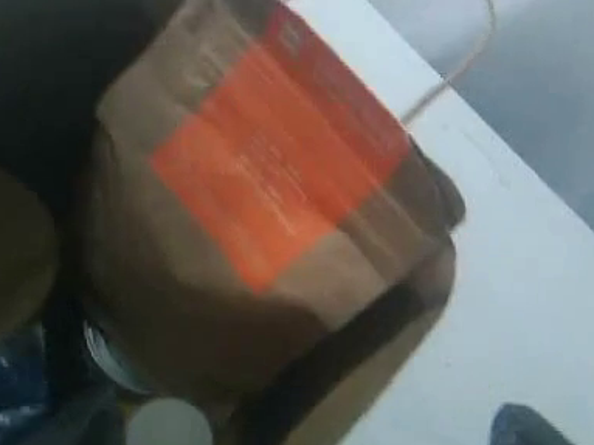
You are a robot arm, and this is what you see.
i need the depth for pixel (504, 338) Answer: 568 millimetres
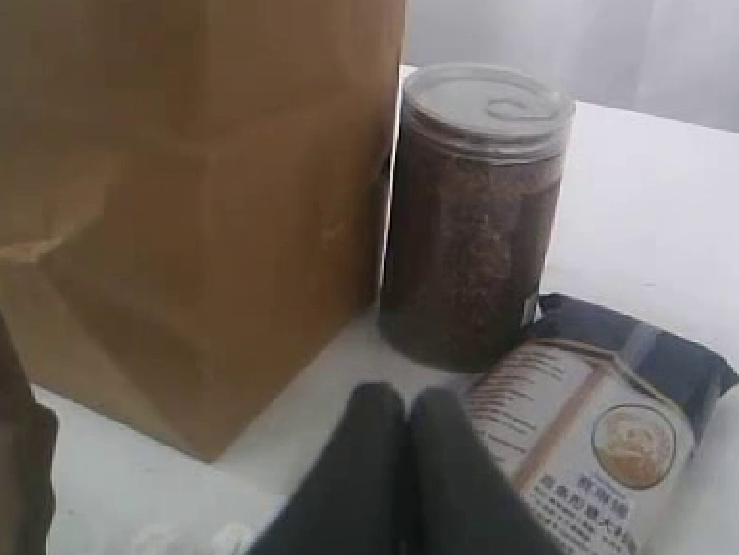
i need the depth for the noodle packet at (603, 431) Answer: 361 millimetres
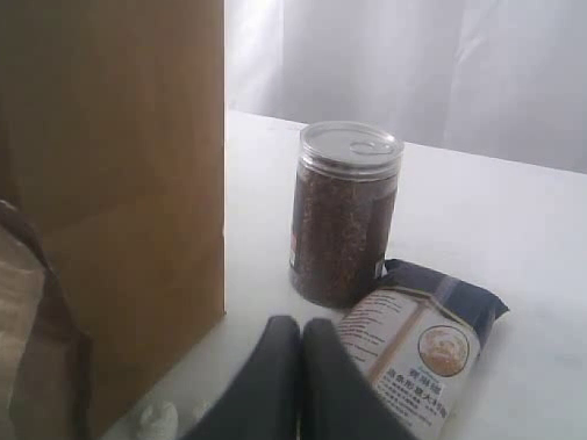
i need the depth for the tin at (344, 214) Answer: 394 millimetres
